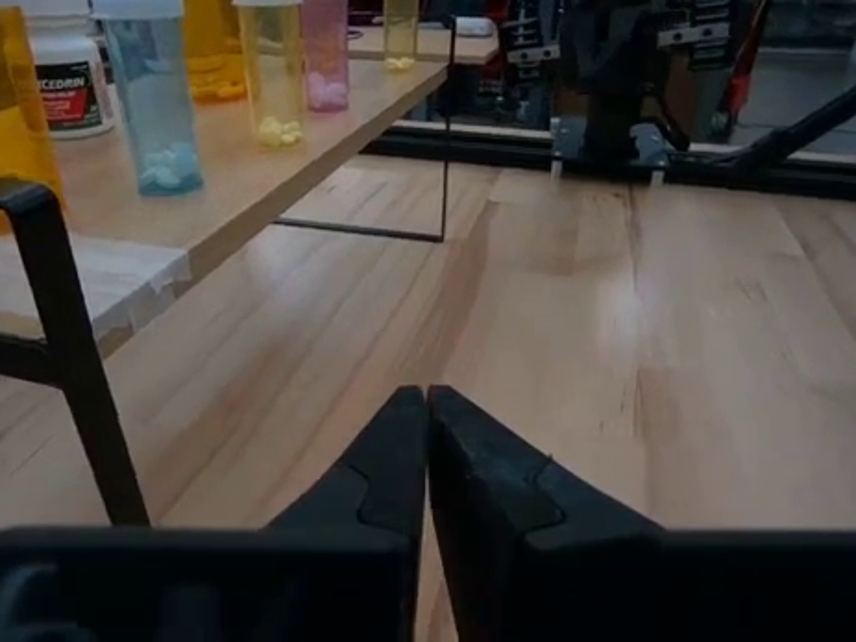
Q1. In image space from the wrist cam, does the gripper go up or down toward the white cap seen at x=134, y=4?
A1. up

Q2. To grab the pink vial seen at x=326, y=67, do I steer left or right?
A2. left

Q3. Sideways adjustment for the white cap seen at x=134, y=4?
A3. left: 3.3 inches

Q4. How far is it, along the gripper's heading, from the fingertips to the white cap seen at x=134, y=4?
A4. 4.1 inches

Q5. Would the gripper still be short of the pink vial seen at x=326, y=67 after advancing 20 inches in the direction it points? (Y/N)
A5. N

